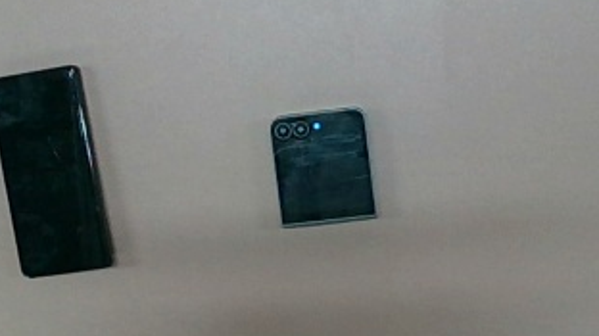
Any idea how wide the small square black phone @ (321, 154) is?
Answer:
6.9 centimetres
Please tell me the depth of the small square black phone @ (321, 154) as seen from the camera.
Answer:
55.8 centimetres
